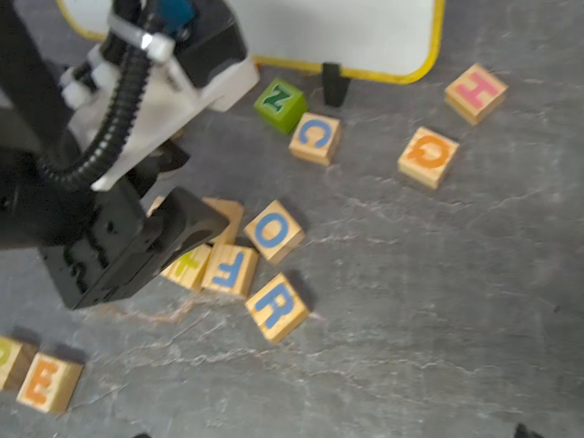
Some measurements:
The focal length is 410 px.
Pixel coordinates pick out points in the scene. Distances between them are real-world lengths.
- the spot at pixel <41, 430>–the spot at pixel <314, 274> distance: 0.212 m
- the spot at pixel <388, 242> distance from lens: 0.271 m
- distance from the spot at pixel <388, 242> to the spot at pixel <43, 314>: 0.266 m
- farther item, the spot at pixel <314, 274> vs the spot at pixel <43, 314>: the spot at pixel <43, 314>
